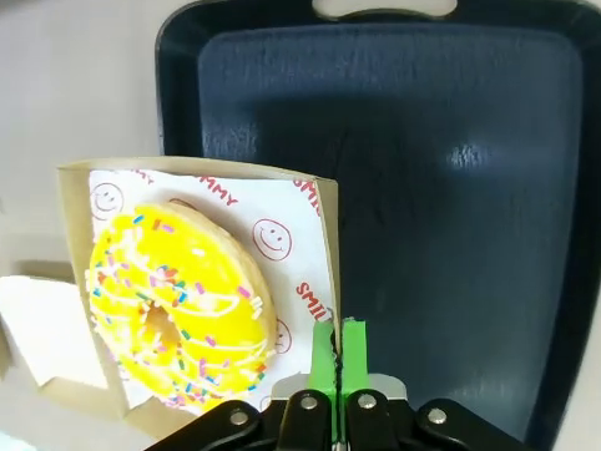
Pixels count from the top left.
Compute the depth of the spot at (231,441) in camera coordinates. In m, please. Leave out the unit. 0.092
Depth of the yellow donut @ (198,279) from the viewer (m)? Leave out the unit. 0.143
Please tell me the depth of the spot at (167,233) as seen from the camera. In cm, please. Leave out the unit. 14.2
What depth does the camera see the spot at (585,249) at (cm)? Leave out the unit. 24.8
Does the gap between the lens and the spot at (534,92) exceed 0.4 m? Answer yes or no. no
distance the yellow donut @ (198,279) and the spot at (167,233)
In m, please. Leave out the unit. 0.018
